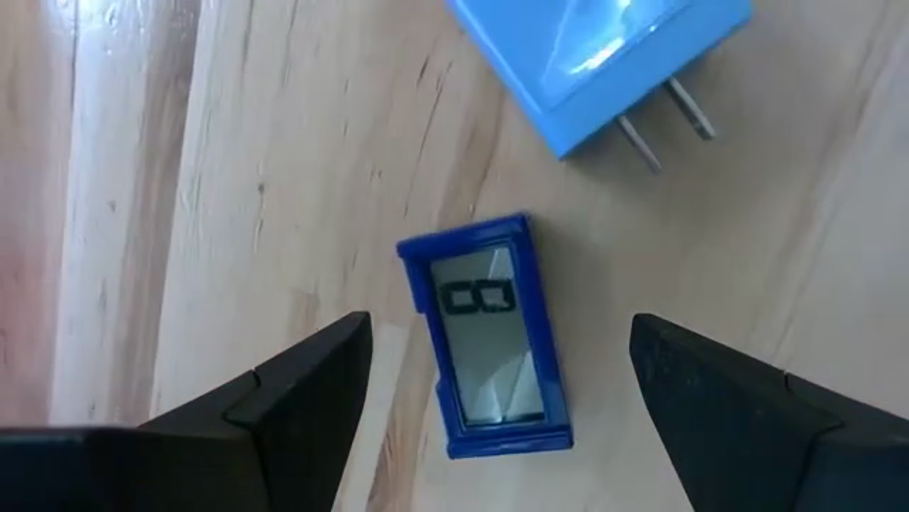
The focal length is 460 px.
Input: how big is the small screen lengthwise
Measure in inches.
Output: 2.5 inches.
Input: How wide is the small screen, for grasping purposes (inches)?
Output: 1.3 inches.
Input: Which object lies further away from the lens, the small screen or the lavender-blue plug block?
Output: The small screen.
